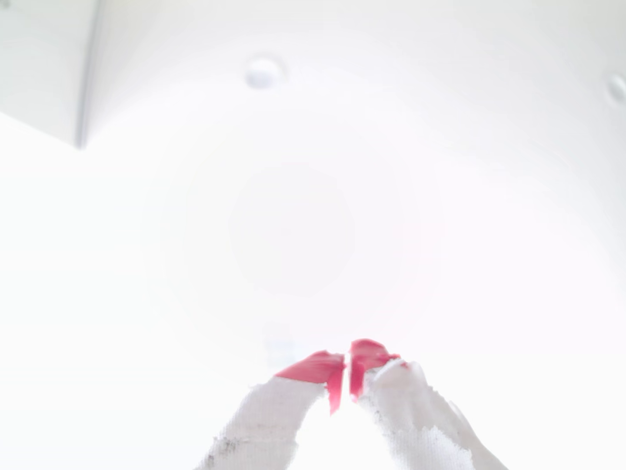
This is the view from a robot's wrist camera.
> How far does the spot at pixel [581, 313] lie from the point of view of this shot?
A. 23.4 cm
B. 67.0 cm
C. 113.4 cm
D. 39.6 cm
D
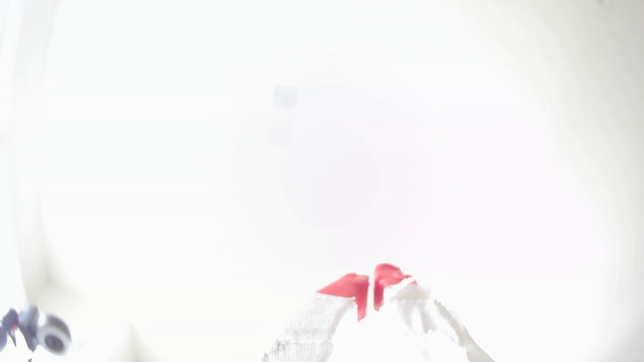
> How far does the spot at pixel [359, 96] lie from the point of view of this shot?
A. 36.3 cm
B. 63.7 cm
A
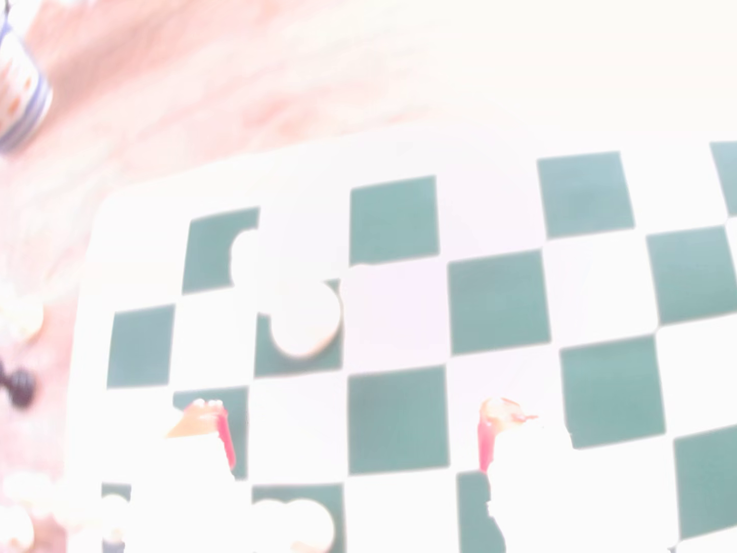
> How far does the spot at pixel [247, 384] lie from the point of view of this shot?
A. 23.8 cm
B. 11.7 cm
A
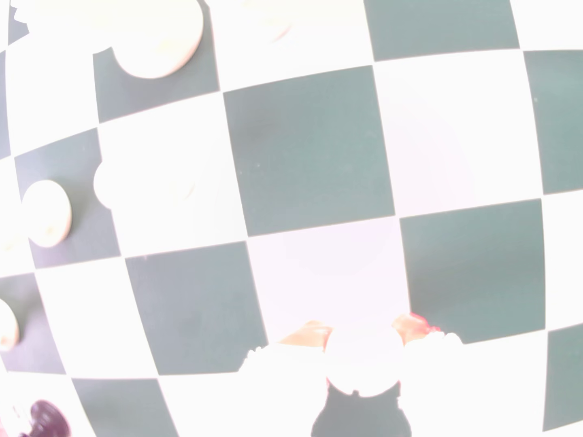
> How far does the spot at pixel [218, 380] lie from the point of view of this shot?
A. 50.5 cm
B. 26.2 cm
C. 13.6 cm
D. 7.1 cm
C
